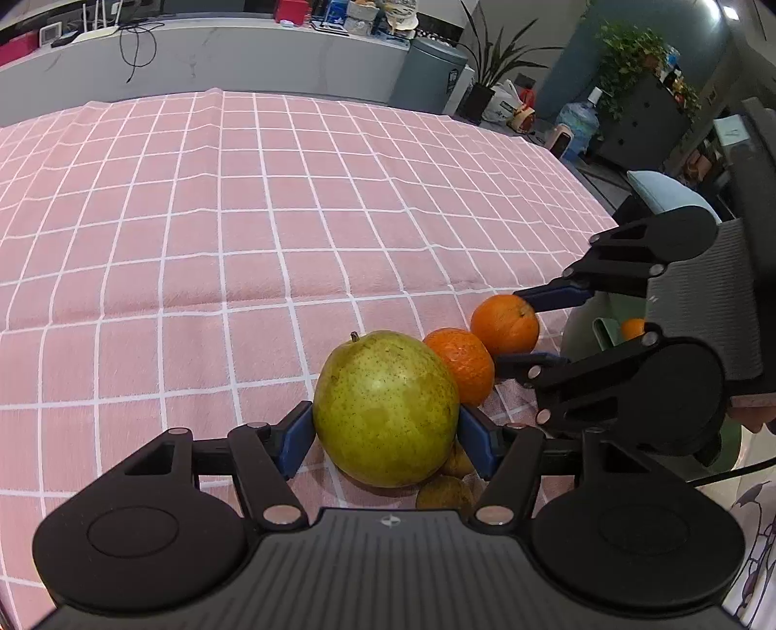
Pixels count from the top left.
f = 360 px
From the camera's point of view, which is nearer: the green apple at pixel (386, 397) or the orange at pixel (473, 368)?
The green apple
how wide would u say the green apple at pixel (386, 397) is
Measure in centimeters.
5.7 centimeters
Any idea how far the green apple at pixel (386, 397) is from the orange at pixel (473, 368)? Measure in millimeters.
66 millimeters
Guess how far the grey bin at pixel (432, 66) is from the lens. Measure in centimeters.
119.8 centimeters
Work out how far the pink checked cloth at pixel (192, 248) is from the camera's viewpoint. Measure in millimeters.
208 millimeters
